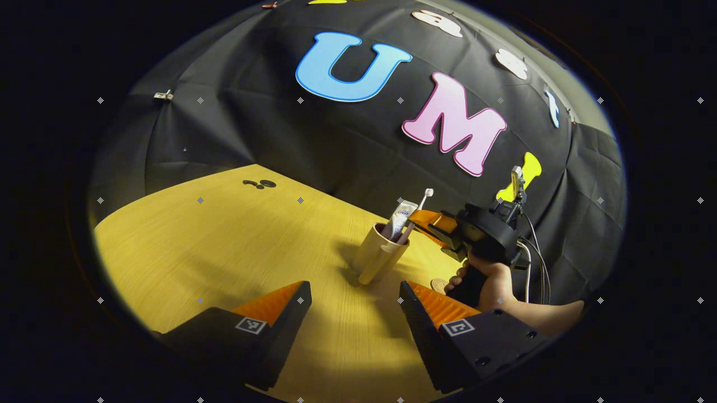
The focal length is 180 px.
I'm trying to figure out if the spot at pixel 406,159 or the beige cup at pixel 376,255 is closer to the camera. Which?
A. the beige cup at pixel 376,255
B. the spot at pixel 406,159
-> A.
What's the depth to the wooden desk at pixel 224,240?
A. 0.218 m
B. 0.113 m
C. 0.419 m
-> A.
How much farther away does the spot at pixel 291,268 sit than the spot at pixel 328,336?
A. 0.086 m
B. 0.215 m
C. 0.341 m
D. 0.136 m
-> A.
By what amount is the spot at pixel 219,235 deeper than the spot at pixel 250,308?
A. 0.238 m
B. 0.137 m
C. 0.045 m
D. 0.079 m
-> B.
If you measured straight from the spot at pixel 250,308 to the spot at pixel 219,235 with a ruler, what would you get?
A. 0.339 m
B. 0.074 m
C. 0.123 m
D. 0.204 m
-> D.
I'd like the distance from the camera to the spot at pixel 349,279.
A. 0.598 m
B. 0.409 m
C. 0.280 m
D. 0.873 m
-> C.
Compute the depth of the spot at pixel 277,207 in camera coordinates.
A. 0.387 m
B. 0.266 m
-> A.
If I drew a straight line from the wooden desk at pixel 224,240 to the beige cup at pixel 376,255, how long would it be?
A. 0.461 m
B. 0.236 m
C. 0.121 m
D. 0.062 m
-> B.
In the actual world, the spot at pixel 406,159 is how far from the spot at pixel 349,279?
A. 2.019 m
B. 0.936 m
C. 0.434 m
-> C.
